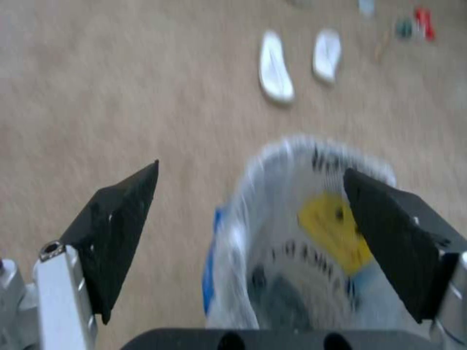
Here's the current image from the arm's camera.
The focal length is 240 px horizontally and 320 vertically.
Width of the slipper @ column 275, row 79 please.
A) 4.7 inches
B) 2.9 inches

B

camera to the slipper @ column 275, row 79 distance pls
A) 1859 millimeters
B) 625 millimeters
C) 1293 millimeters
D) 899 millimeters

B

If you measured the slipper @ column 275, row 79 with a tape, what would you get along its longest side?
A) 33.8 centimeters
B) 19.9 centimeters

B

